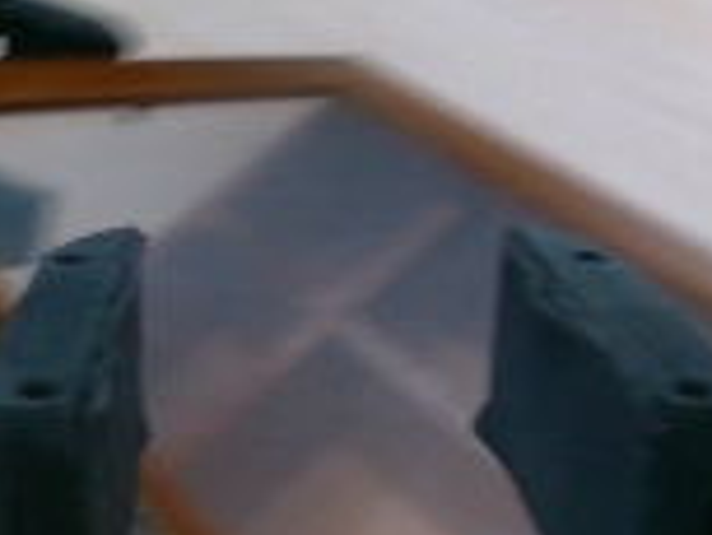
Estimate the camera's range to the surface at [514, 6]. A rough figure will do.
Around 42 cm

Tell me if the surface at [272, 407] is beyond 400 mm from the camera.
No

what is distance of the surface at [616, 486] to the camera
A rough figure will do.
Around 8 cm

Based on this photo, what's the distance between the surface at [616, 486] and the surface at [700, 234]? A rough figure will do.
Around 27 cm

